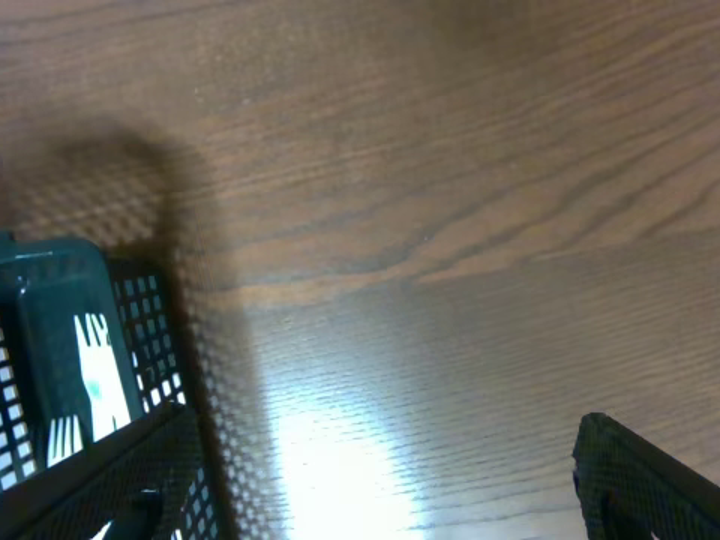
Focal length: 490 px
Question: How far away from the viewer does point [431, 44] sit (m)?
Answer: 0.296

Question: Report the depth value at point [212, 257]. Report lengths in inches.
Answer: 12.5

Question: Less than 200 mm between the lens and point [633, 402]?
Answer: no

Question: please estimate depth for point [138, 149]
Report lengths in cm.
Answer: 31.7

